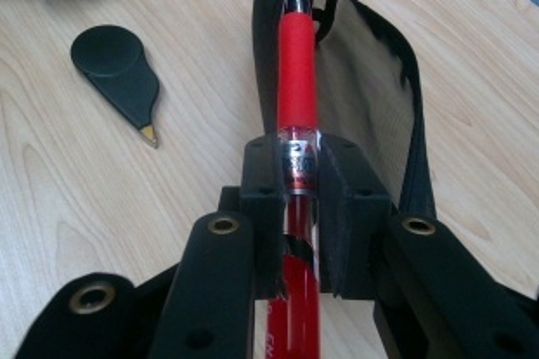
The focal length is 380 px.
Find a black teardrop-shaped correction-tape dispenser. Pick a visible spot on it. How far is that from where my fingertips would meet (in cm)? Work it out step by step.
Where the fingertips would meet: pixel (291, 172), depth ≈ 11.2 cm
Black teardrop-shaped correction-tape dispenser: pixel (106, 51), depth ≈ 26.2 cm
Forward = object depth − fingertip depth = 26.2 − 11.2 = 15.0 cm
Right of the fingertips ≈ -11.7 cm
Down from the fingertips ≈ -7.6 cm
Distance = √(forward² + right² + down²) = √(15.0² + (-11.7)² + (-7.6)²) = 20.5 cm
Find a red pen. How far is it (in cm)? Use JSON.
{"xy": [293, 321], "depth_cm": 8.7}
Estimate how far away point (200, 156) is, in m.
0.25
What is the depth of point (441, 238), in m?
0.07
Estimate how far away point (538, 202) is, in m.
0.27
